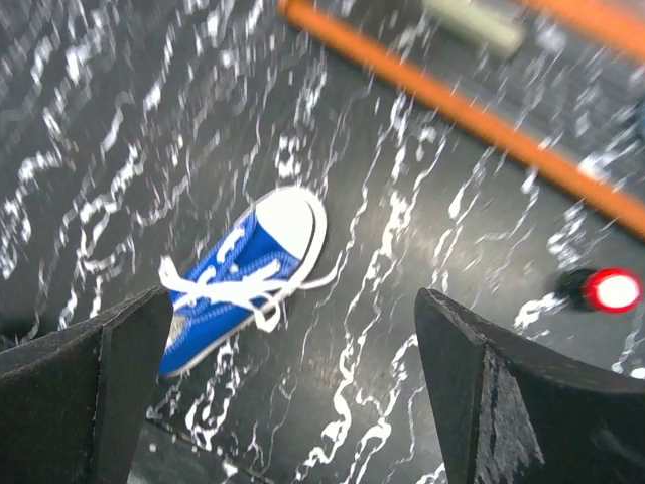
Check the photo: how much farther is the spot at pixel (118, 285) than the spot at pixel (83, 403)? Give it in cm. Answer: 41.6
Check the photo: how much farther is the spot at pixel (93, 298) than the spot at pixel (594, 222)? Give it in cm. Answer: 9.4
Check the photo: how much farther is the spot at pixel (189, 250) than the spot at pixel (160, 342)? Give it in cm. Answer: 35.6
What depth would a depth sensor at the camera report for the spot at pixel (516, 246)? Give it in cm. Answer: 42.8
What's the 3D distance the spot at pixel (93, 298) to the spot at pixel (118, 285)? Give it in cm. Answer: 3.7
